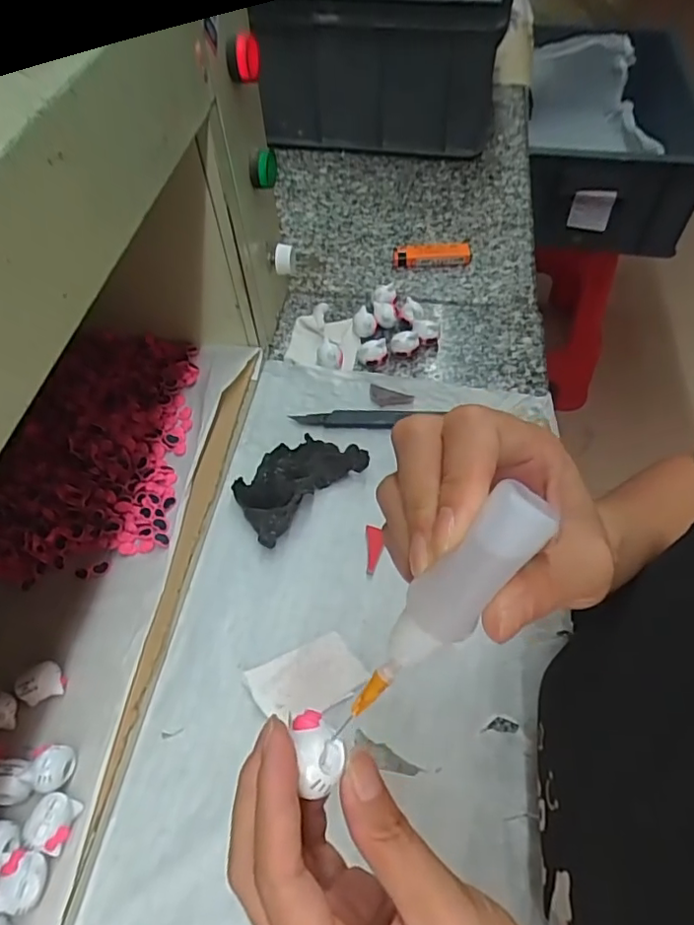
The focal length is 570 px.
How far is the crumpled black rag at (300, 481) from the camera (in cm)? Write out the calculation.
Edge pixels: (258, 541), (365, 450)
True span ≈ 10.6 cm
Span in the image = √((365 − 258)² + (541 − 450)²) = 140 px
Depth = focal length × true span / span in the image = 570 × 10.6 / 140 = 43.2 cm
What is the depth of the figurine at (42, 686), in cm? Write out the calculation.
Edge pixels: (14, 693), (62, 674)
True span ≈ 3.1 cm
Span in the image = √((62 − 14)² + (693 − 674)²) = 52 px
Depth = focal length × true span / span in the image = 570 × 3.1 / 52 = 34.0 cm
